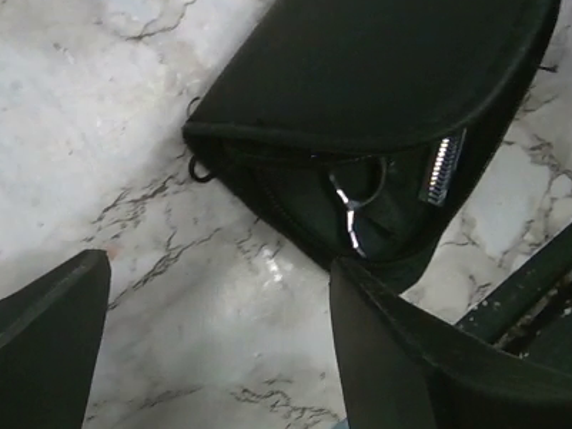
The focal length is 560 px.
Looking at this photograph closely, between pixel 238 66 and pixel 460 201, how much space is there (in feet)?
0.338

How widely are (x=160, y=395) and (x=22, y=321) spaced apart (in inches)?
3.31

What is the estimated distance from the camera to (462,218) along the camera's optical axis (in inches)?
9.37

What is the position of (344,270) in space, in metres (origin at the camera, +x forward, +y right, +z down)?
(0.132, 0.013, 0.013)

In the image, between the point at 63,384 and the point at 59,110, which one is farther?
the point at 59,110

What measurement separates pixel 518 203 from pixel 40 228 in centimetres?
20.1

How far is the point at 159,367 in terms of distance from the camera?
0.167 m

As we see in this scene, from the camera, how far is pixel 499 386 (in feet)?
0.225

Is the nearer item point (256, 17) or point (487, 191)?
point (256, 17)

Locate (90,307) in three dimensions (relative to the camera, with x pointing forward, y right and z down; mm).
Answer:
(123, -44, 21)

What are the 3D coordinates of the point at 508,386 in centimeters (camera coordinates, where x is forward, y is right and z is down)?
(6.9, 2.6, 2.1)

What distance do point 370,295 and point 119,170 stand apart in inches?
3.62

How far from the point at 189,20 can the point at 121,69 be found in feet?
0.100

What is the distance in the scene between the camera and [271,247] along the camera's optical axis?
19.1 centimetres

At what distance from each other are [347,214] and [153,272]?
0.071 m

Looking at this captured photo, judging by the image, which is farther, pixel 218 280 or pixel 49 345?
pixel 218 280

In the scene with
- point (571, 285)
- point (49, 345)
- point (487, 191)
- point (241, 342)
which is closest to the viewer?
point (49, 345)

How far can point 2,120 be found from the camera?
15.2 cm

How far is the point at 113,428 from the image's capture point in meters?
0.158

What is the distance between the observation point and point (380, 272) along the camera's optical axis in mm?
201

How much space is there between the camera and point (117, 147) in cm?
16.8

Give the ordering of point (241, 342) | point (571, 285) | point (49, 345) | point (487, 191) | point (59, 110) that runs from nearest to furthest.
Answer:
point (49, 345), point (59, 110), point (241, 342), point (487, 191), point (571, 285)

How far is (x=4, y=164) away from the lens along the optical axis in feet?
0.496
